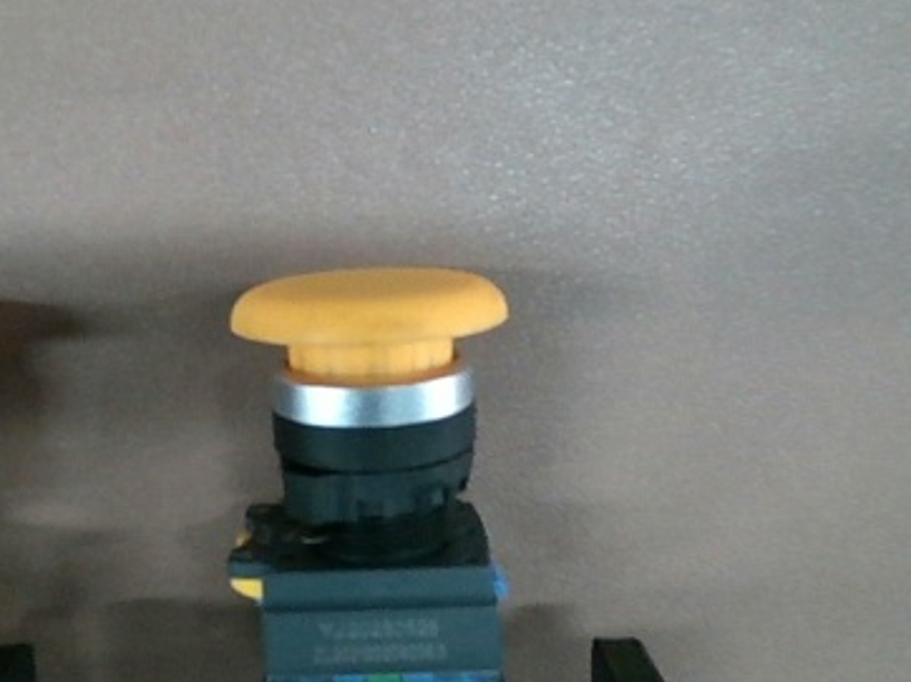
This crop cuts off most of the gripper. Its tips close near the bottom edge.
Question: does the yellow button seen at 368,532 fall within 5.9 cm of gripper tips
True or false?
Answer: true

